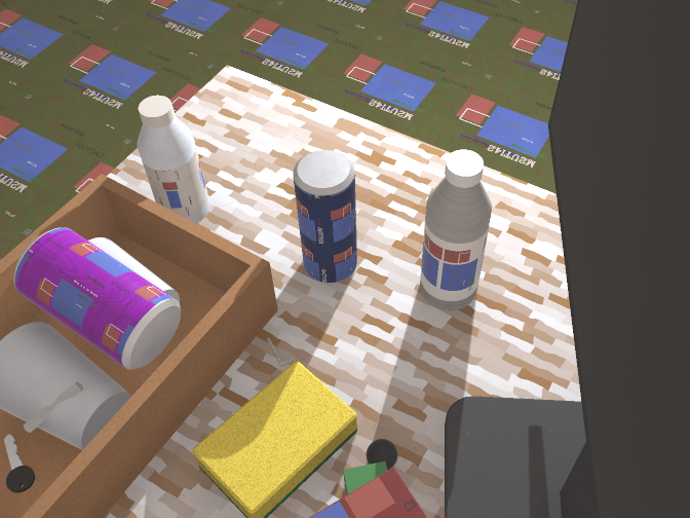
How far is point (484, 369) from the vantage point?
683 millimetres

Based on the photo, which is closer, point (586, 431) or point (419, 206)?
point (586, 431)

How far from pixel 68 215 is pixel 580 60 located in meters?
0.46

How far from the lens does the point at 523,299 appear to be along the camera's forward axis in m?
0.73

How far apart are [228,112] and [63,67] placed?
125.6cm

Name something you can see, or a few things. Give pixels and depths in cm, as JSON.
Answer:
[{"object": "key", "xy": [17, 469], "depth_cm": 63.4}, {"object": "ball", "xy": [382, 452], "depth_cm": 61.1}, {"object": "can", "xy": [97, 297], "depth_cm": 59.7}, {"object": "cup", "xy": [46, 375], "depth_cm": 60.8}]

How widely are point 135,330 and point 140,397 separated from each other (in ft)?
0.17

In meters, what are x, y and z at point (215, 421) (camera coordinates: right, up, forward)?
(-0.111, -0.139, 0.661)

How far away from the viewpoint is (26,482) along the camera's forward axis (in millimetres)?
627

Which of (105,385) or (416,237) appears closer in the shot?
(105,385)

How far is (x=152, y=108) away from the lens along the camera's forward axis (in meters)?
0.70

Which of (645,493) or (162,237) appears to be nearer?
(645,493)

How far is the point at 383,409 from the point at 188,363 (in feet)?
0.56

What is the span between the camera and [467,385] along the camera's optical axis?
0.67 meters

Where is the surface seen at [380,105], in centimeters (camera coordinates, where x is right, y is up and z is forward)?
(8.6, 37.1, 185.3)

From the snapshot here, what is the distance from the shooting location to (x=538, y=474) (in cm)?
61.2

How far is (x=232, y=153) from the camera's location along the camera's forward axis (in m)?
0.86

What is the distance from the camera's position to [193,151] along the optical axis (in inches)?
29.12
